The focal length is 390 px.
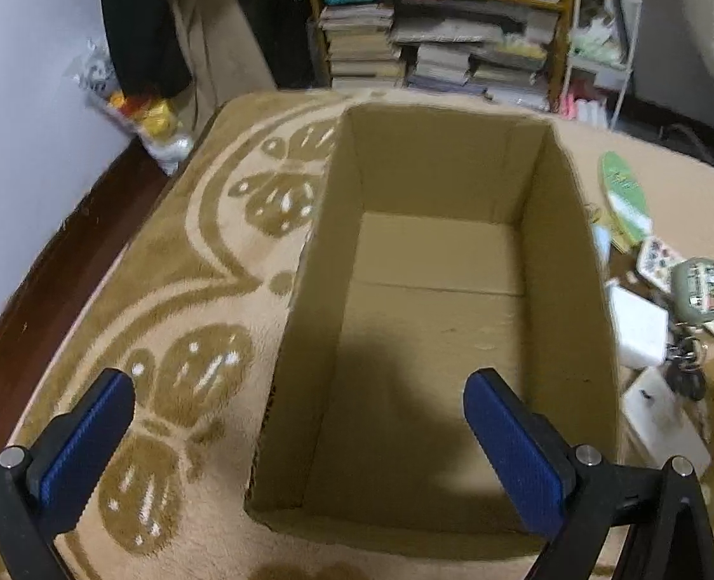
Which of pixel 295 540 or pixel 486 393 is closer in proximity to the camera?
pixel 486 393

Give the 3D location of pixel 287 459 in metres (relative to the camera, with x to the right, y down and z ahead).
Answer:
(-0.031, 0.081, 0.173)

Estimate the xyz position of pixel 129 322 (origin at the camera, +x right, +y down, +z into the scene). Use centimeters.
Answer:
(-19.9, 3.2, 30.5)

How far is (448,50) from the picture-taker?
896 millimetres

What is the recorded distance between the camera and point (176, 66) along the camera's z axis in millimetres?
790

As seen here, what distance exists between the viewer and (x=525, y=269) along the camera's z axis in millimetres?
284

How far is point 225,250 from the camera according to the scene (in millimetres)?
339

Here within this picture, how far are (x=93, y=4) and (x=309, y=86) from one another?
694 millimetres

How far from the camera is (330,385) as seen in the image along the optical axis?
0.826 feet

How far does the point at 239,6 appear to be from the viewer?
29.56 inches

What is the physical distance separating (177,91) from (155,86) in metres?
0.064

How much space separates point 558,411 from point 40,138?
114.5cm

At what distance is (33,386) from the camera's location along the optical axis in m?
0.727

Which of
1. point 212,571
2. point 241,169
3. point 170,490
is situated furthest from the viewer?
point 241,169

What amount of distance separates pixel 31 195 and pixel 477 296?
1.068 m

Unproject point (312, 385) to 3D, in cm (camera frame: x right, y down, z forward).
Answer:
(-2.3, 5.1, 20.6)

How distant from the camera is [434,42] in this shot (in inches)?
34.82

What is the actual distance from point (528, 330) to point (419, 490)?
5.20 inches

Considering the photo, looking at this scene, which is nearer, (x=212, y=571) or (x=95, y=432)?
(x=95, y=432)

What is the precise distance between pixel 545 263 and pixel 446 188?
0.310ft

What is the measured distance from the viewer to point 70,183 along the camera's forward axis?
0.862 metres

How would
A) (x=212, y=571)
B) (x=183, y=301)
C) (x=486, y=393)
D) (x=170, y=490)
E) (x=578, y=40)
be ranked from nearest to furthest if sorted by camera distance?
1. (x=486, y=393)
2. (x=212, y=571)
3. (x=170, y=490)
4. (x=183, y=301)
5. (x=578, y=40)

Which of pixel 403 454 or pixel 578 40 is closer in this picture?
pixel 403 454
